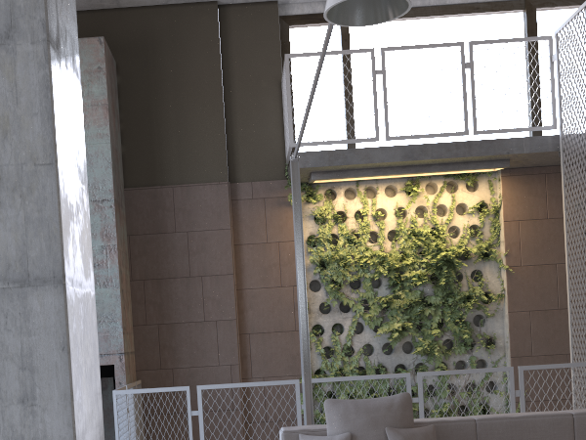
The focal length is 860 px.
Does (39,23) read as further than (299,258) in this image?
No

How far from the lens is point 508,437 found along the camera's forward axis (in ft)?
17.9

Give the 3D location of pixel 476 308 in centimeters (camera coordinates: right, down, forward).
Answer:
(207, 101, 984)

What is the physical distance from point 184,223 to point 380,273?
2266mm

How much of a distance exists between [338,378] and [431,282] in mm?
2743

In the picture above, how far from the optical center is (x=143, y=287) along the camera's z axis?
31.0 feet

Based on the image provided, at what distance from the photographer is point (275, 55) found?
10.0m

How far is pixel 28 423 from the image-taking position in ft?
8.13

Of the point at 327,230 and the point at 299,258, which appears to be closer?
the point at 299,258

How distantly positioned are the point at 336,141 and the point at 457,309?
96.0 inches

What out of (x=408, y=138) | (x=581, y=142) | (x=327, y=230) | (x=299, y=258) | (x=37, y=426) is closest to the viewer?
(x=37, y=426)

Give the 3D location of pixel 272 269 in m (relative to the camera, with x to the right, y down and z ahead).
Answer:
(-0.22, 0.55, 9.67)

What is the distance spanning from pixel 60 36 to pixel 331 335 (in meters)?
7.28

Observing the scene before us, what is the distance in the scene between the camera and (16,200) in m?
2.57

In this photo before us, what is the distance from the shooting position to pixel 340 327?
9955 millimetres

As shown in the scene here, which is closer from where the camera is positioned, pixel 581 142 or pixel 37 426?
pixel 37 426

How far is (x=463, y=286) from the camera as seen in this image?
9.89 metres

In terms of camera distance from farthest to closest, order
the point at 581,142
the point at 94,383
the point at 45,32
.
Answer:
1. the point at 581,142
2. the point at 94,383
3. the point at 45,32

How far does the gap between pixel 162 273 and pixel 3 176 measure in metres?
6.96

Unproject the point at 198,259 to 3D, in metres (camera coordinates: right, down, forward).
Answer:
(-1.04, 0.44, 9.52)

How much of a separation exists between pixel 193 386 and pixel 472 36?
503 centimetres

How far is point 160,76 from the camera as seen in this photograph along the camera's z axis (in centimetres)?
978

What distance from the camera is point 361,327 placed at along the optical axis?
32.7 feet
